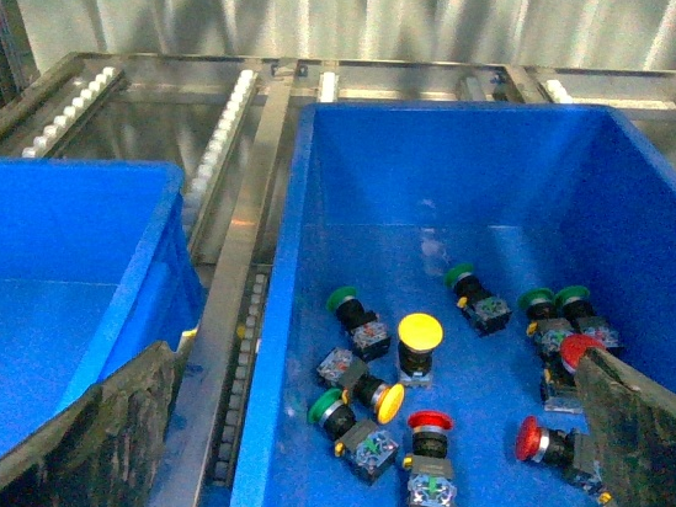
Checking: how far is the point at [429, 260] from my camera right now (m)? 0.631 meters.
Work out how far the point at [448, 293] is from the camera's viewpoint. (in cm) 58.5 centimeters.
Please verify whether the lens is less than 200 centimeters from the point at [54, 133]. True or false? True.
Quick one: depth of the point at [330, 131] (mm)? 626 millimeters.
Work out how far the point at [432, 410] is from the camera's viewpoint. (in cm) 45.6 centimeters.
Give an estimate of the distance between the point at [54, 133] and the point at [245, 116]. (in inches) 12.9 inches.
